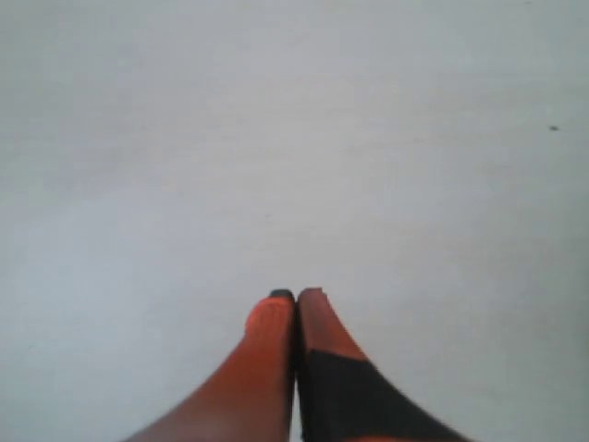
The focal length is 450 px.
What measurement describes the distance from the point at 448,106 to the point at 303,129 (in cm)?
11.1

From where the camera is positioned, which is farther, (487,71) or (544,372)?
(487,71)

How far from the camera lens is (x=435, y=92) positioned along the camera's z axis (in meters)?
0.34

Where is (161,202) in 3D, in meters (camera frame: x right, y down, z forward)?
(-0.098, -0.014, 0.336)

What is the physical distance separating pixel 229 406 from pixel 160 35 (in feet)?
1.14

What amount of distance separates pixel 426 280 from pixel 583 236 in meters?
0.12

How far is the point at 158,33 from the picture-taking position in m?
0.35

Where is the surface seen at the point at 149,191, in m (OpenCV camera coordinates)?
(-0.108, -0.022, 0.338)

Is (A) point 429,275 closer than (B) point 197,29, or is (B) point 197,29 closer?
(A) point 429,275

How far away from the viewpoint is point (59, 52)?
1.159 feet

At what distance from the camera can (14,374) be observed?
32.3 centimetres

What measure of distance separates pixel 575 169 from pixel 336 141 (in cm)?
17.5

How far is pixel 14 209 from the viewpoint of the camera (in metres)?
0.34

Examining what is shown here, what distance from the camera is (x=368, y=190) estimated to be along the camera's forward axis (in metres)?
0.34

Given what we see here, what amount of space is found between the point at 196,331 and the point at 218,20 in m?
0.24

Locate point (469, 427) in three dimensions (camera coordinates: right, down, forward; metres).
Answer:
(0.116, 0.137, 0.312)

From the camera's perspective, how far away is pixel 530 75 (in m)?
0.34

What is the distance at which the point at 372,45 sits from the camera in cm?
35.0

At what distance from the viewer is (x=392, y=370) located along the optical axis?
0.32 meters
